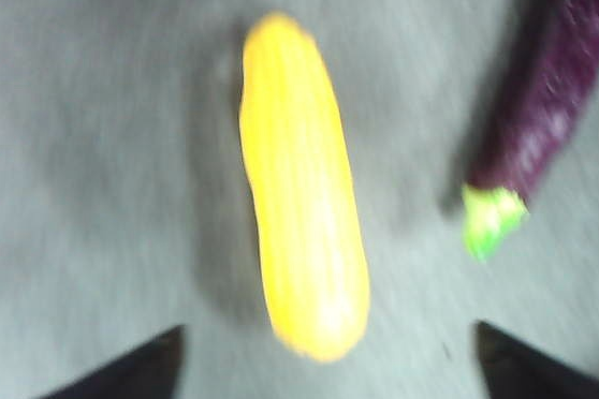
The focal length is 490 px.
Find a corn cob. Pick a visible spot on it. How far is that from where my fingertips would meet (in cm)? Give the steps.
Where the fingertips would meet: at (330, 338), depth ≈ 13.3 cm
Corn cob: at (303, 255), depth ≈ 18.5 cm
Ahead = object depth − fingertip depth = 18.5 − 13.3 = 5.2 cm
Right of the fingertips ≈ -1.1 cm
Down from the fingertips ≈ -2.1 cm
Total distance = √(ahead² + right² + down²) = √(5.2² + (-1.1)² + (-2.1)²) = 5.7 cm
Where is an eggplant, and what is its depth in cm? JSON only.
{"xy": [554, 94], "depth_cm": 21.1}
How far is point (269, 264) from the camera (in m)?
0.193
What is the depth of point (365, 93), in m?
0.239
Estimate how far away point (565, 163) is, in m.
0.254
